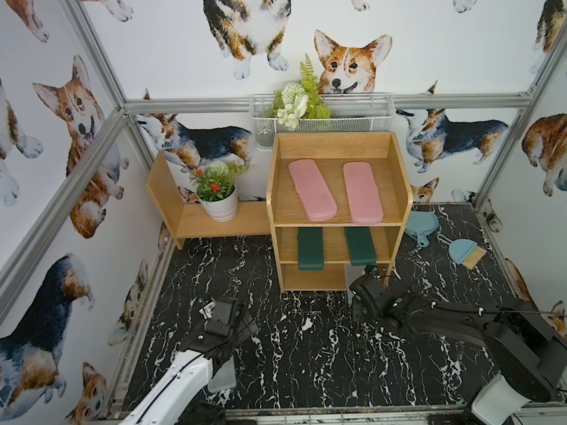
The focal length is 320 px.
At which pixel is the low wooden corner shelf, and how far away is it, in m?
(186, 220), 1.117 m
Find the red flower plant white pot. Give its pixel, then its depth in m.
(216, 189), 0.992 m
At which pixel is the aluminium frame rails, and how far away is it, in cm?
(472, 422), 66.5 cm
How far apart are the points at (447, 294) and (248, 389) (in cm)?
64.2
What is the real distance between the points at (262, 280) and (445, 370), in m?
0.586
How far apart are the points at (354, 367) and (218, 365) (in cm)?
39.5
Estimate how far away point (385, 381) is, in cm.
83.6
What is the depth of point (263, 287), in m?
1.023
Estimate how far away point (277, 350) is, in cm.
89.1
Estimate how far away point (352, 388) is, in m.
0.827
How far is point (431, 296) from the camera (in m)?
0.995
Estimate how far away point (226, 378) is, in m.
0.833
